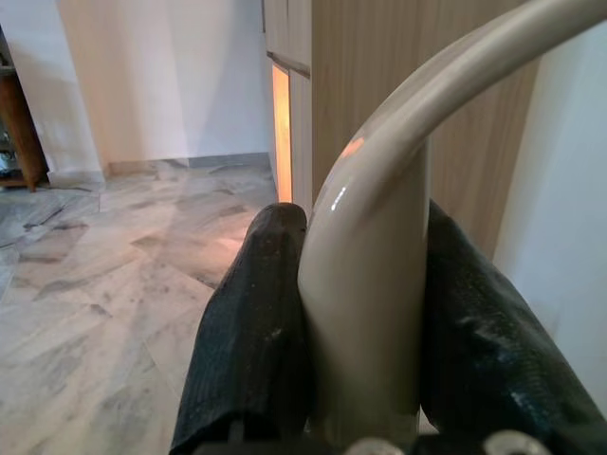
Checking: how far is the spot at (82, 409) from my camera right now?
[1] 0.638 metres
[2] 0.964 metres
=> 2
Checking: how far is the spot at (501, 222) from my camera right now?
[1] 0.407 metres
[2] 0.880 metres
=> 2
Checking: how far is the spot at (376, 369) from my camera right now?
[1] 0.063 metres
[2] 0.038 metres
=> 1
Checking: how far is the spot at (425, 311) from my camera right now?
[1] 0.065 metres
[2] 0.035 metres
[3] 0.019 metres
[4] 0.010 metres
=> 1
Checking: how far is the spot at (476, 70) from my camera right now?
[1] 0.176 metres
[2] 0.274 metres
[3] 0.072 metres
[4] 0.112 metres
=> 3
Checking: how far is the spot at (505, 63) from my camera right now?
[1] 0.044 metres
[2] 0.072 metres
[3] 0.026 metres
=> 2
